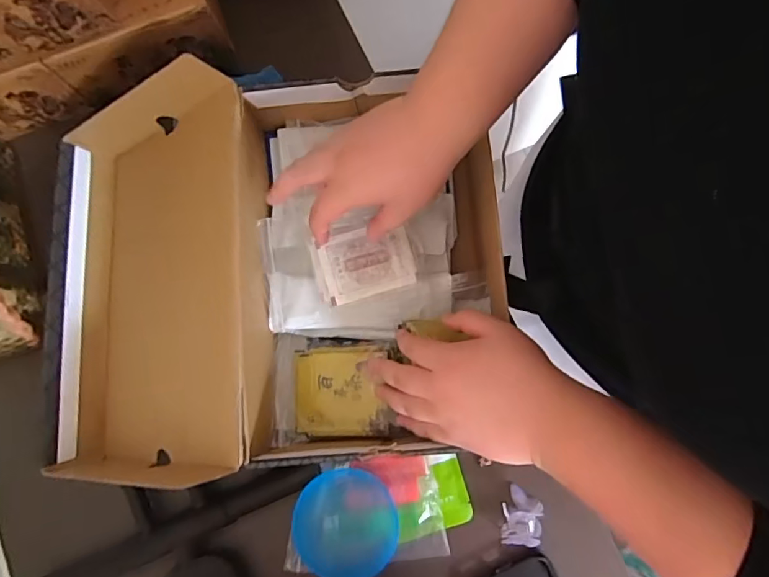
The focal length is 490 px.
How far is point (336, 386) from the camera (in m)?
0.414
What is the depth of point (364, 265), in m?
0.422
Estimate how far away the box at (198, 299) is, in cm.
44.1
